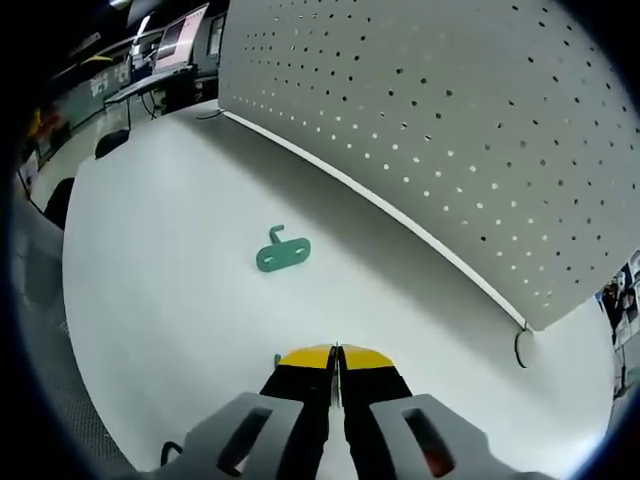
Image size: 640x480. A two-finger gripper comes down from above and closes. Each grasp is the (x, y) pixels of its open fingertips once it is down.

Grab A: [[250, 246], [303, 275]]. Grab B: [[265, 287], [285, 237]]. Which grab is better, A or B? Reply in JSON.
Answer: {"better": "B", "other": "slips"}

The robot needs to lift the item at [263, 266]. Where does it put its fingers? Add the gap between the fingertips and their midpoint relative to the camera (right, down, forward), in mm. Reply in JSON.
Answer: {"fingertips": [[271, 238], [296, 284]], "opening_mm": 48, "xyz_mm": [-39, 12, 166]}

